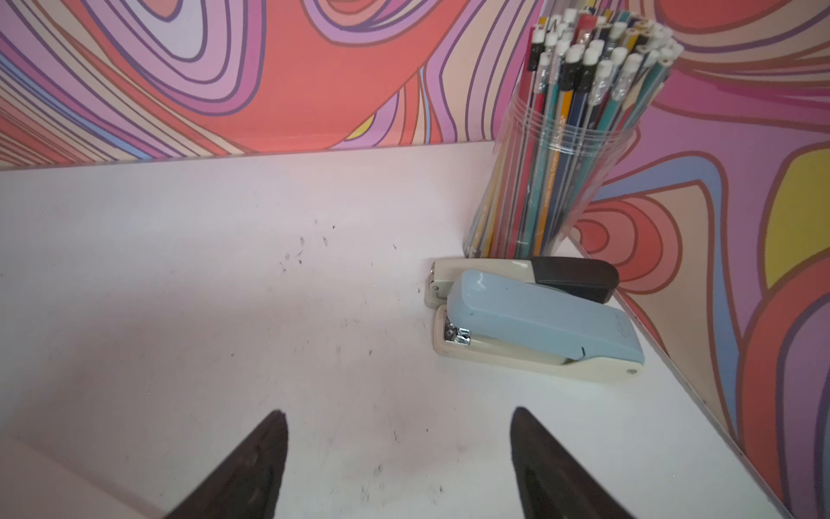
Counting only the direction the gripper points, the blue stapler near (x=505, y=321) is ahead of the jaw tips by 10 centimeters.
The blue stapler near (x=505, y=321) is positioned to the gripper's right.
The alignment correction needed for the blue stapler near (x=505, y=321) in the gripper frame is 7 centimeters right and 4 centimeters down.
